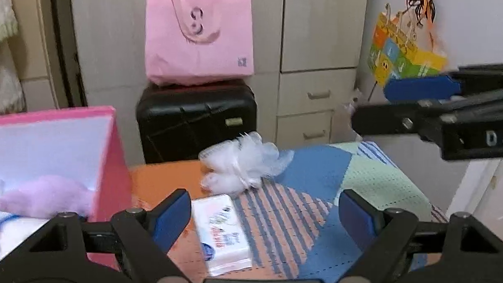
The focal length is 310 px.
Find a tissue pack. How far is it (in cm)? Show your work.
Position in the image: (221, 234)
Opposite edges: (199, 241), (243, 228)
Size in pixels = √((243 - 199)² + (241 - 228)²) = 46 px
True size ≈ 4.4 cm
Depth = focal length · true size / size in pixels = 310 · 4.4 / 46 = 29.7 cm
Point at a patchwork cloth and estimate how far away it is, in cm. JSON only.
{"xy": [325, 182], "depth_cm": 39.3}
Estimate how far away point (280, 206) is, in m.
0.351
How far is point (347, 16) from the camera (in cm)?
112.0
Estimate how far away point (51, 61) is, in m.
0.975
